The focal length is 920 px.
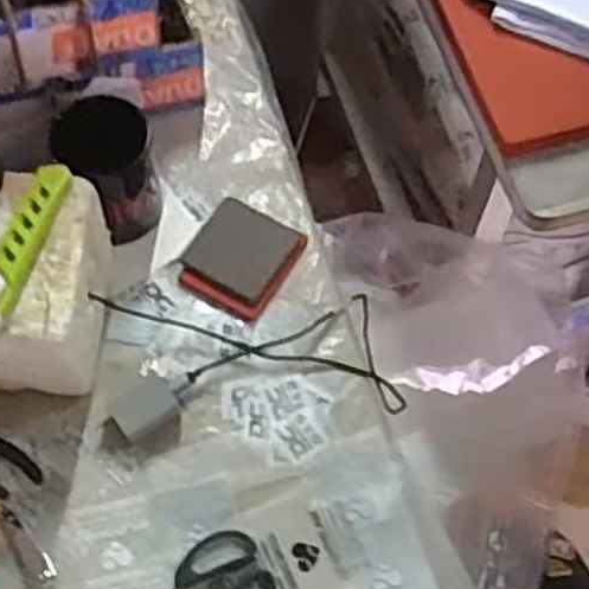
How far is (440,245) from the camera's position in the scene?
1.105 metres

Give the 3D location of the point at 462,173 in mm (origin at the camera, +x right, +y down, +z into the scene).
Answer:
(231, -162, 1300)

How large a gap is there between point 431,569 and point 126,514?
23.4 centimetres

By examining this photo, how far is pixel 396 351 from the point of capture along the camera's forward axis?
42.50 inches

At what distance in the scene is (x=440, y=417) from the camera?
101.4cm

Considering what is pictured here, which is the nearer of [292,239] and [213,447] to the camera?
[213,447]

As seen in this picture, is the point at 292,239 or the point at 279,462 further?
the point at 292,239

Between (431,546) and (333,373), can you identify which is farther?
(333,373)

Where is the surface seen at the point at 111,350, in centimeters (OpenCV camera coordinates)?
(-15.1, 4.7, 75.2)

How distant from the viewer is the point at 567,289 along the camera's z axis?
4.209 feet

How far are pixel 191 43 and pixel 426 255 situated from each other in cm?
41.7

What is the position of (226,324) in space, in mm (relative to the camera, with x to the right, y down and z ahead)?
(-57, 26, 765)

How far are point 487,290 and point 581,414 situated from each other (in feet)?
1.600

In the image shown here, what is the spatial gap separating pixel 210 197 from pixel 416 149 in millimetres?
662

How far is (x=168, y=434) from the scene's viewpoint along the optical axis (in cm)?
71.2

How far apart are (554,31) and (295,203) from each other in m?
0.246

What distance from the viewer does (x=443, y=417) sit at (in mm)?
1015

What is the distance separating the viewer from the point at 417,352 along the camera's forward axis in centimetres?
108.1

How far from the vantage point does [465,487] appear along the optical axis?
3.103 feet

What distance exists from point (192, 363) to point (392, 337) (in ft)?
1.287

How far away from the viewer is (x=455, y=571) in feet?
2.190
